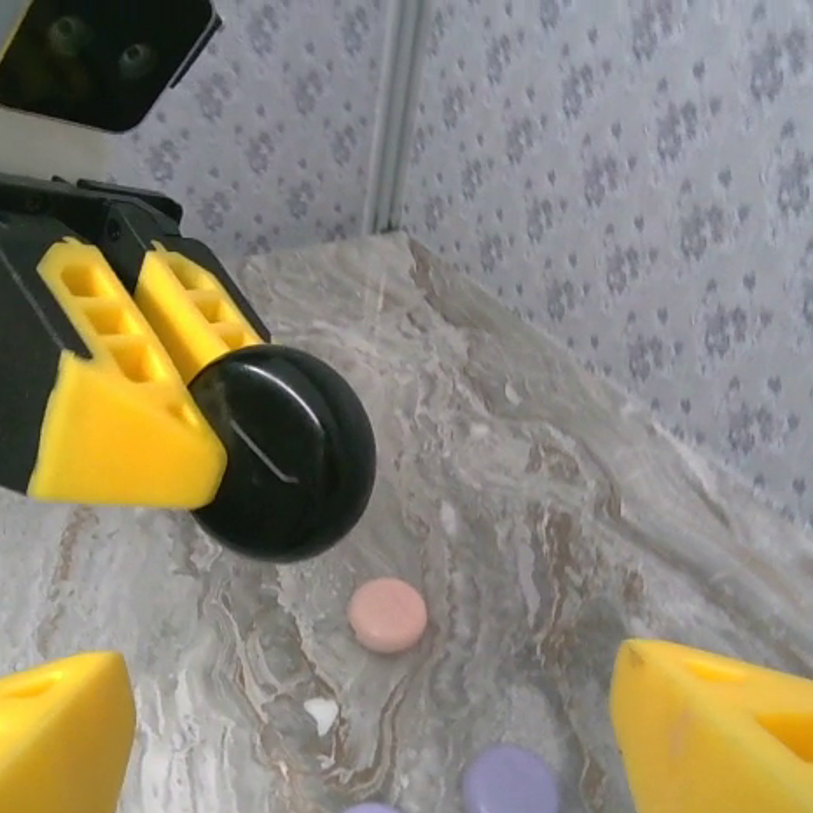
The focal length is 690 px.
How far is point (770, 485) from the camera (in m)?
0.58
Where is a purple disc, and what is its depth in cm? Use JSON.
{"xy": [511, 794], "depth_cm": 34.3}
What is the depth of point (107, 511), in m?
0.48
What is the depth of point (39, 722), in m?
0.07
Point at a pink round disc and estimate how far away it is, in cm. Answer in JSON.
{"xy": [387, 616], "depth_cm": 41.8}
